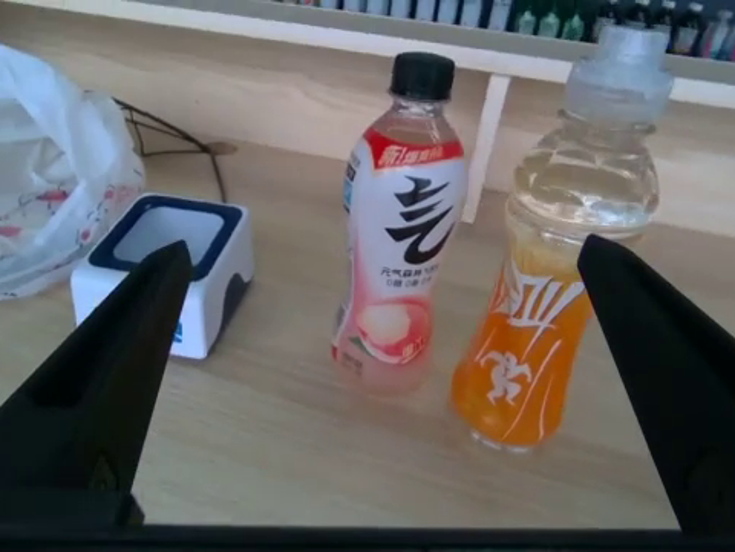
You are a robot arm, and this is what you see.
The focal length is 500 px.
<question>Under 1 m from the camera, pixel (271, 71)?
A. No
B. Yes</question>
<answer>B</answer>
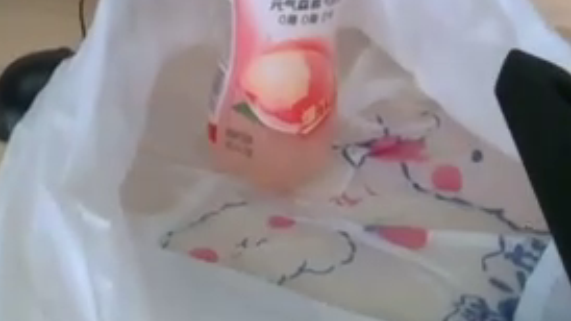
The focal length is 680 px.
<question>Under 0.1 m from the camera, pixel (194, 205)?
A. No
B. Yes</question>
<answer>A</answer>
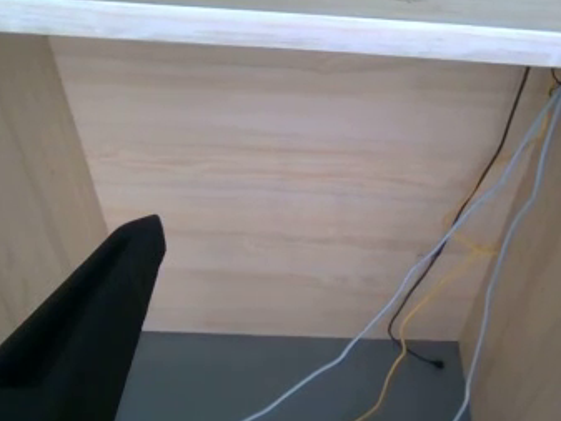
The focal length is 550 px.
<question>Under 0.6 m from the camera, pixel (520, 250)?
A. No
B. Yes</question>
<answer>A</answer>
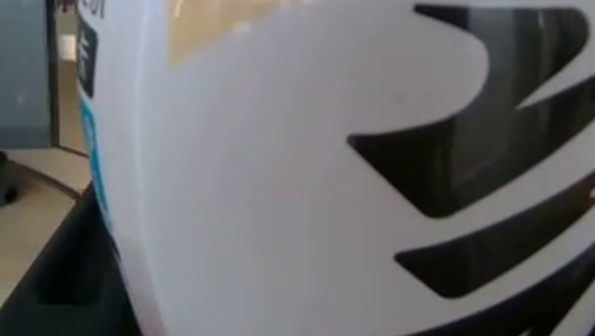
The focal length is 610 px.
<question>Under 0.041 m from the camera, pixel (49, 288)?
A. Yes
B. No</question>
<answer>B</answer>
